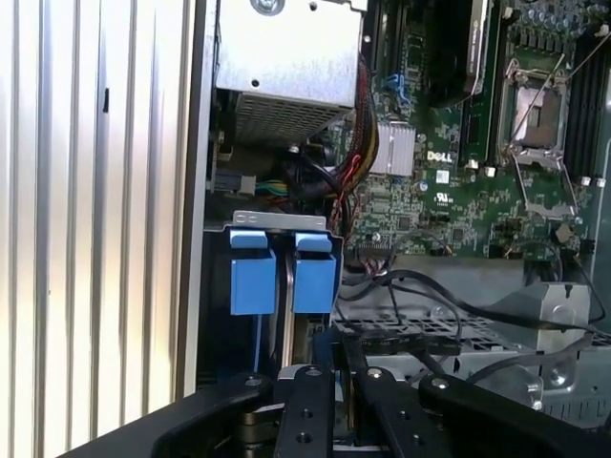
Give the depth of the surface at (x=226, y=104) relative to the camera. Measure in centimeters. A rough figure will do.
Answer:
Roughly 18 cm.
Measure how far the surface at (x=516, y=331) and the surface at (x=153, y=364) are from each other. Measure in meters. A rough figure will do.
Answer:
Roughly 0.30 m.
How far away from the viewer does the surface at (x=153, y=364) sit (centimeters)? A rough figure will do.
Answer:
Roughly 32 cm.
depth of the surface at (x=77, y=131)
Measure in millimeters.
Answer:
Roughly 291 mm.
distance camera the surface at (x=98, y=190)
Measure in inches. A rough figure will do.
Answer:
Roughly 12 in.
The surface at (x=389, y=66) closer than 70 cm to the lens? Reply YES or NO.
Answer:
YES.
